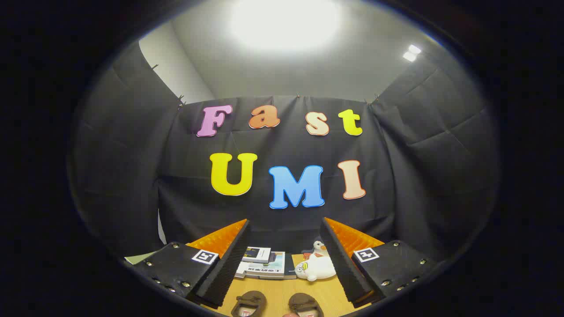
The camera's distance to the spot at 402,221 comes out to 26 inches.
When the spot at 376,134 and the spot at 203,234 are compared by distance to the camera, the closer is the spot at 203,234.
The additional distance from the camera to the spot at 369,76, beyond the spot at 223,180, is 31 inches.
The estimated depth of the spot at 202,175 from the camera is 35 inches.
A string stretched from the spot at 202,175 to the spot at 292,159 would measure 25 inches.
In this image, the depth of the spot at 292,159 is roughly 37 inches.
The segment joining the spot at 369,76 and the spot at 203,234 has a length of 122 inches.
